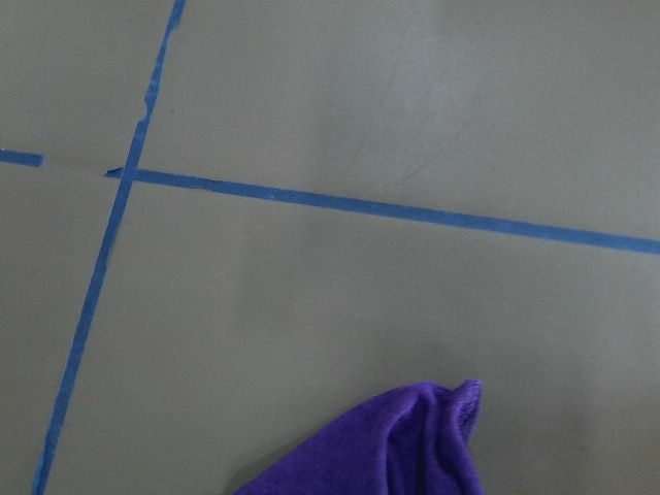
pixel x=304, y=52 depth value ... 37.6 cm
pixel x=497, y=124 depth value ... 35.0 cm
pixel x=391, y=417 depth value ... 27.8 cm
